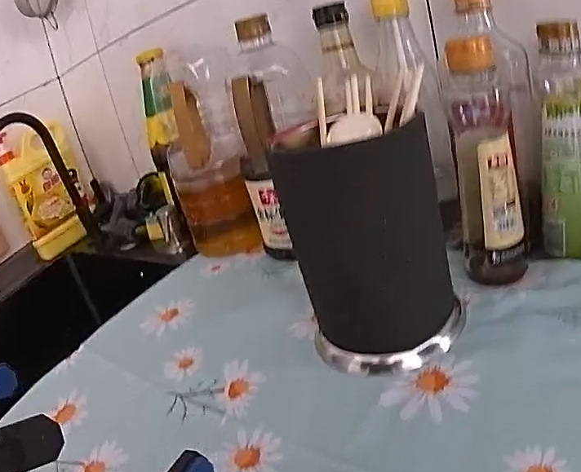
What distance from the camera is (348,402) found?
0.32 meters

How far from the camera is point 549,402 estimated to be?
0.26 meters

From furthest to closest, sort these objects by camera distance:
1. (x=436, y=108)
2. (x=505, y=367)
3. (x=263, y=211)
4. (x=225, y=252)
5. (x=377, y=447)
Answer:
(x=225, y=252) > (x=263, y=211) > (x=436, y=108) > (x=505, y=367) > (x=377, y=447)

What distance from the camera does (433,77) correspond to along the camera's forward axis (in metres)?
0.41

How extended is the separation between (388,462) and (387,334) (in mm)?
94

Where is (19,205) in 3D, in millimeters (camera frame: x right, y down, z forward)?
(-515, -77, 849)

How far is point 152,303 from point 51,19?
0.68 meters

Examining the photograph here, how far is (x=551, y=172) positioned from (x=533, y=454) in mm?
232

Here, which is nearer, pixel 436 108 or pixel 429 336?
pixel 429 336

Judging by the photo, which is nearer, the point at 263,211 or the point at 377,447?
the point at 377,447

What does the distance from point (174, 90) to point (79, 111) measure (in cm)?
51.0

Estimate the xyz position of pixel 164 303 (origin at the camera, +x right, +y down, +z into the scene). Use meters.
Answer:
(-0.142, 0.070, 0.546)

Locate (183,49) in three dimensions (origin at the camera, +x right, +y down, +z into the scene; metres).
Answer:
(-0.159, -0.260, 0.659)

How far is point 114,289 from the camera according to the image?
823 mm

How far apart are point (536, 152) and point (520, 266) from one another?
99 millimetres

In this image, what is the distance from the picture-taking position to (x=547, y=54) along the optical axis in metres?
0.33

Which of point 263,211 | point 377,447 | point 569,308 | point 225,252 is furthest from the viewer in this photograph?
point 225,252

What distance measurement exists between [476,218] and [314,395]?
0.18m

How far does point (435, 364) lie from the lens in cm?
32.6

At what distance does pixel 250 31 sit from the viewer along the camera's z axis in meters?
0.47

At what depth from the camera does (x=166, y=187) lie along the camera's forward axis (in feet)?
2.27

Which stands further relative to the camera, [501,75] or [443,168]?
[443,168]

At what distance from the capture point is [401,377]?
326 millimetres
